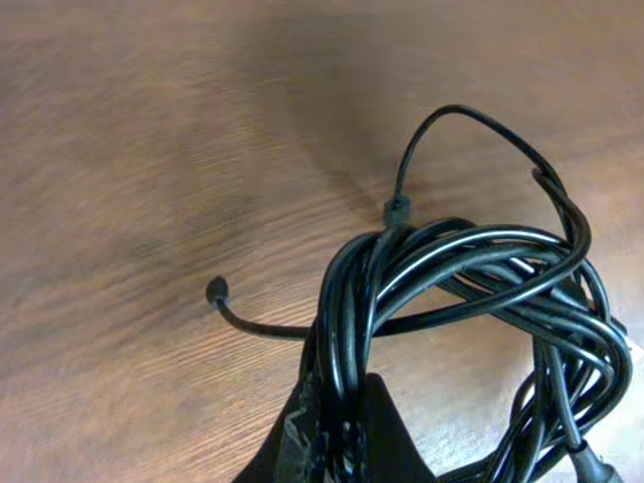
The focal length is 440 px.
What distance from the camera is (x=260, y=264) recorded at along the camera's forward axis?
0.741ft

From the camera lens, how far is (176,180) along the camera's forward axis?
21.7 cm

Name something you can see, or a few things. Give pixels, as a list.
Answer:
- cords [485, 289]

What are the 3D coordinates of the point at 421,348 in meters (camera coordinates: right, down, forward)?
(0.058, 0.062, 0.250)

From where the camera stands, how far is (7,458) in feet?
0.607

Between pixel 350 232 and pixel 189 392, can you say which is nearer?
pixel 189 392

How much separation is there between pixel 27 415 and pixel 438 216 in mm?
225

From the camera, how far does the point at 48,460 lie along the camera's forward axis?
7.45 inches

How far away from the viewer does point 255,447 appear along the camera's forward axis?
215 mm

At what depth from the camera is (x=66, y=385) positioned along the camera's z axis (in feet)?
0.637

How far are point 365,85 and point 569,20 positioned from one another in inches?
7.49

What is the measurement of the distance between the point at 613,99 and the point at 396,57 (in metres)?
0.193

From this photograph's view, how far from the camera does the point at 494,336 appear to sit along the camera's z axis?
10.48 inches

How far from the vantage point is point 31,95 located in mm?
202

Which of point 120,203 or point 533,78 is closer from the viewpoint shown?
point 120,203

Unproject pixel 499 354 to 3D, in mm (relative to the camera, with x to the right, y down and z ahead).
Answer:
(112, 71, 266)

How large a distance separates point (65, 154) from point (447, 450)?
25.2cm

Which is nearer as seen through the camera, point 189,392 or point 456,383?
point 189,392
